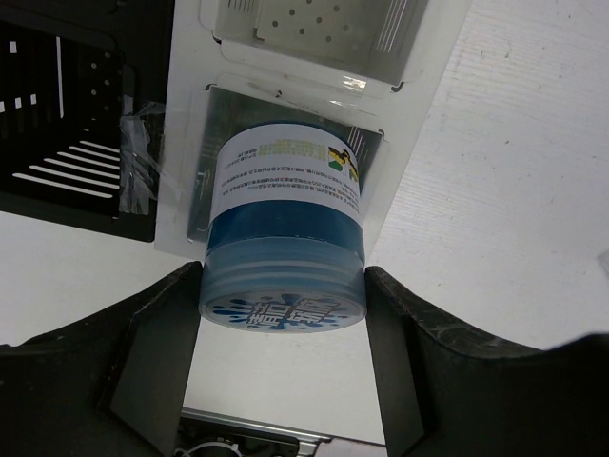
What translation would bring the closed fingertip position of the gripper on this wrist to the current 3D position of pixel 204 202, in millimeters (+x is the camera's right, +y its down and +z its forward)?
(-38, -31, 25)

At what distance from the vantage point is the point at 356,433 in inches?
18.03

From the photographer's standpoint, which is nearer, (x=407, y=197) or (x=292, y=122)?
(x=292, y=122)

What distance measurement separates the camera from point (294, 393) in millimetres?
427

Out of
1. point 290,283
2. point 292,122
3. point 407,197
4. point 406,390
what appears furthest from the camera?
point 407,197

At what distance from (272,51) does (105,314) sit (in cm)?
11.1

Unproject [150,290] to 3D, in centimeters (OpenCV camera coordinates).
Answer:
(-4.4, 1.8, 11.1)

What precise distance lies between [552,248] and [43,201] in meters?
0.383

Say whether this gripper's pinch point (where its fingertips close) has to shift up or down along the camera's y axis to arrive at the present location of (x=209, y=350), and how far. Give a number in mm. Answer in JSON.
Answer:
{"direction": "down", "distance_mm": 110}

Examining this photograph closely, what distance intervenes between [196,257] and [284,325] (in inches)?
2.62

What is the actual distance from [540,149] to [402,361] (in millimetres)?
274

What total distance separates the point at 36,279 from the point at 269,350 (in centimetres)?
24.1

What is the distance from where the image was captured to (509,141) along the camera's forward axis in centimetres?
28.6

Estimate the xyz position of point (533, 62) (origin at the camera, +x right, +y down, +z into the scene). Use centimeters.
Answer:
(16.6, -12.0, 26.0)

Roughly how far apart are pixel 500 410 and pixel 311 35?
0.237m

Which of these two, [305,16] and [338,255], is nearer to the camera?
[338,255]

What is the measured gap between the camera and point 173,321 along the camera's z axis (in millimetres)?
112

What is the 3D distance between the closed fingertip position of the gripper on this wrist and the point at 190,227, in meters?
0.059

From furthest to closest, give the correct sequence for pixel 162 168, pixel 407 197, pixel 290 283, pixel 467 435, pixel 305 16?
pixel 407 197, pixel 305 16, pixel 162 168, pixel 290 283, pixel 467 435

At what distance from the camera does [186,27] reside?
5.52 inches

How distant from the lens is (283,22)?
23.1cm

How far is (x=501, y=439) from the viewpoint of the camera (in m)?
0.054

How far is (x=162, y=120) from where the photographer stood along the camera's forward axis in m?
0.156

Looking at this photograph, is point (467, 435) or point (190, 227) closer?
point (467, 435)

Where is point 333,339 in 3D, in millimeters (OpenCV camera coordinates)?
(37, 111, 386)

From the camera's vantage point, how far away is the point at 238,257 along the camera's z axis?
0.122 metres

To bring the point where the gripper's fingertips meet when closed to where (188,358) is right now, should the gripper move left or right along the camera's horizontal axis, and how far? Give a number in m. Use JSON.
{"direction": "left", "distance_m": 0.032}
